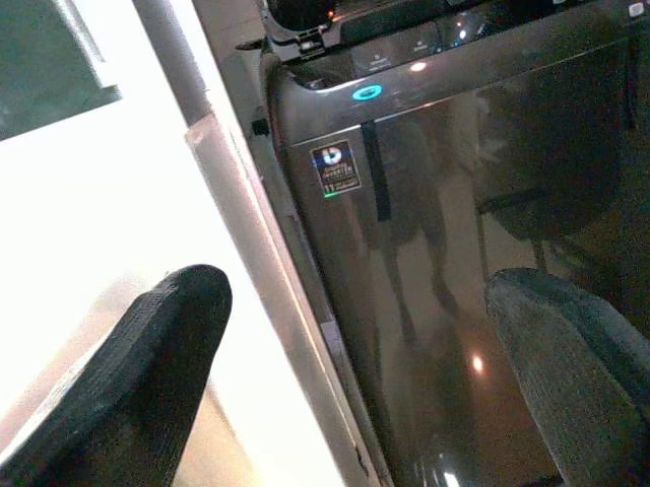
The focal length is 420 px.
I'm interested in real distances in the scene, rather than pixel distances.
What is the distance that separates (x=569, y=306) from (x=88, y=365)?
0.266 feet

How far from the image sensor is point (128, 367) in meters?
0.062

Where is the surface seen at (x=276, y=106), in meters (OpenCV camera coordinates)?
(-0.051, -0.134, 0.405)

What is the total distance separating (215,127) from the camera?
0.999 feet

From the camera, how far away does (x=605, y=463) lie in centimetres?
6.3

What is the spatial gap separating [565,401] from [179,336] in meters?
0.070

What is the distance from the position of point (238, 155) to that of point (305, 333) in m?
0.185

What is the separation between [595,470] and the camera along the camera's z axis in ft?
0.215

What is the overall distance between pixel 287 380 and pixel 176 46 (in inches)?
10.39

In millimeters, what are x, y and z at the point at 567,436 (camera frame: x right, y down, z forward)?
(42, 35, 73)

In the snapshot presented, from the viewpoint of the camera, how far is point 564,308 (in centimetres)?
7.4

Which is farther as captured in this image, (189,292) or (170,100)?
(170,100)

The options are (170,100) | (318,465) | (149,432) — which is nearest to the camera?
(149,432)

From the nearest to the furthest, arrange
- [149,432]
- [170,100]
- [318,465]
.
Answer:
1. [149,432]
2. [170,100]
3. [318,465]

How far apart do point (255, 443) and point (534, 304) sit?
347 millimetres

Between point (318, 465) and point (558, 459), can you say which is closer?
point (558, 459)

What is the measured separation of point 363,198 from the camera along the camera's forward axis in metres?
0.440

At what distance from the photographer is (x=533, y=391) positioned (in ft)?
0.280

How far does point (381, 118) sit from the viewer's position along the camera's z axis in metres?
0.411

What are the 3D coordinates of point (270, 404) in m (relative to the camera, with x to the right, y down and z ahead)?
(-0.049, 0.138, 0.349)

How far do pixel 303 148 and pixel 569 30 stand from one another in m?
0.282

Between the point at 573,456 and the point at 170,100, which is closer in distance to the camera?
the point at 573,456

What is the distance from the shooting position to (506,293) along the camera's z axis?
0.089 metres
